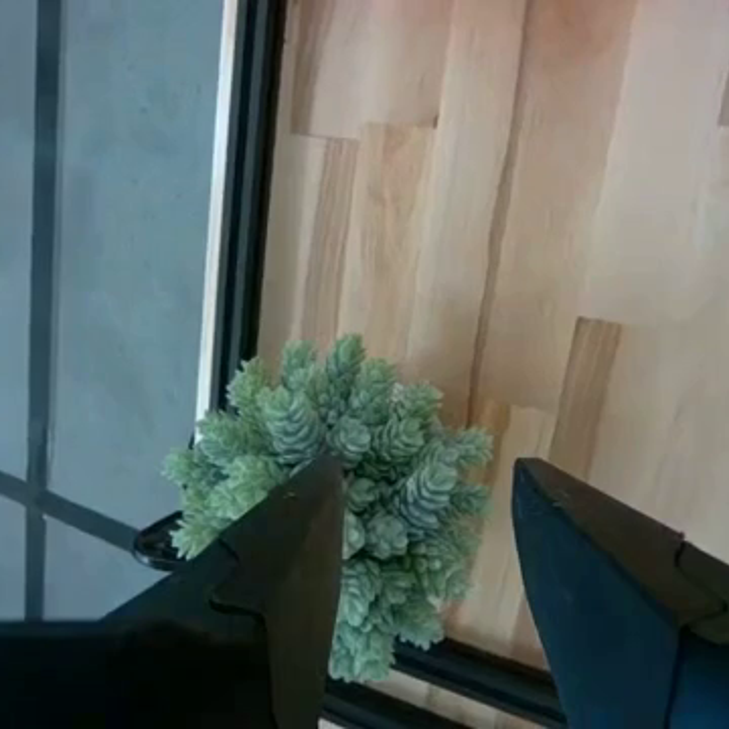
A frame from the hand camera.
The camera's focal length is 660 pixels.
From the fingertips, the distance to the small potted plant at 395,476 comes to 6.8 in.
